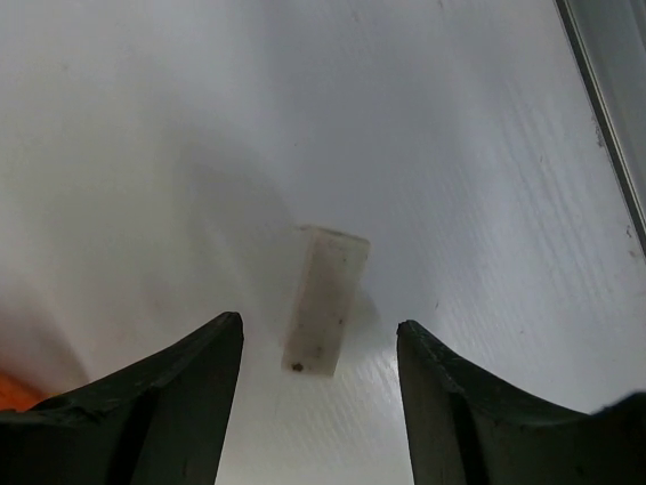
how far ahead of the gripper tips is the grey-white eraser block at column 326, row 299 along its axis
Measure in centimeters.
1.4 centimeters
